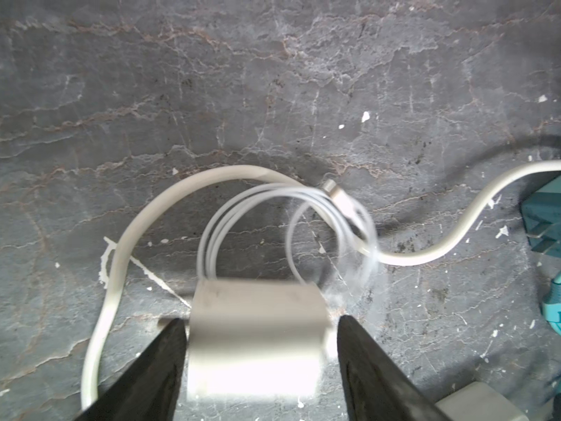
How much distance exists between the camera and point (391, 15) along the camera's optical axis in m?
0.137

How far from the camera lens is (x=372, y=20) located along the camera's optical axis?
134mm

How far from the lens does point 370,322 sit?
16.2 cm

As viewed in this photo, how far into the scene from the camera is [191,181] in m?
0.119

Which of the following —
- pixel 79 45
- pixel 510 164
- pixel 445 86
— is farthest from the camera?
pixel 510 164

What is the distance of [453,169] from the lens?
16.3 centimetres

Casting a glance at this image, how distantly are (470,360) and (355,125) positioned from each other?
18.5 cm

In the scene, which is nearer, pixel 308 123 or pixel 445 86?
pixel 308 123

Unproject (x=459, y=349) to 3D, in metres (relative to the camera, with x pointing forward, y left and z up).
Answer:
(0.187, -0.129, -0.094)

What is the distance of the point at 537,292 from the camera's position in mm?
200

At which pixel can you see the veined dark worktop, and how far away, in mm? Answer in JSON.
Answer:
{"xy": [254, 91], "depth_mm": 122}

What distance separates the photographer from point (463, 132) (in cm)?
16.2

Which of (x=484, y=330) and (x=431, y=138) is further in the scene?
(x=484, y=330)

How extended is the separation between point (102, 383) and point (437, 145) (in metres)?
0.233

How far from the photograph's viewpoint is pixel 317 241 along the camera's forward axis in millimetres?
144

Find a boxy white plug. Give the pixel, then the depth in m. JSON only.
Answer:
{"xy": [254, 350], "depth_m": 0.094}

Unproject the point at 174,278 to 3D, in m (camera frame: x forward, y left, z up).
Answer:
(0.124, 0.057, -0.034)

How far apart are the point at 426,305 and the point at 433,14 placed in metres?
0.173

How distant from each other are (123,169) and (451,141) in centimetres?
19.6
